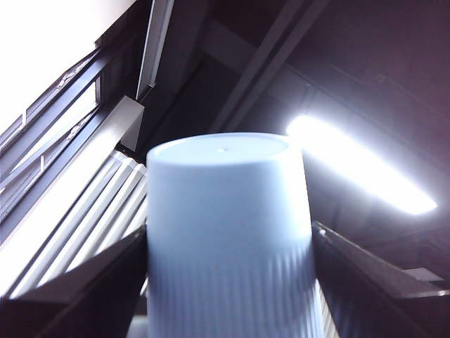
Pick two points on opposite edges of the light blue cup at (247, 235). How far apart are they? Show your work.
Actual size ~ 5.8 cm
Opposite edges: (148, 236), (310, 235)
Size in pixels = sqrt((310 - 148)**2 + (236 - 235)**2) = 162 px
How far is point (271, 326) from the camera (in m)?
0.100
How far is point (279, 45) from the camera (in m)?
2.806
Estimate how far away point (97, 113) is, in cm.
338.1
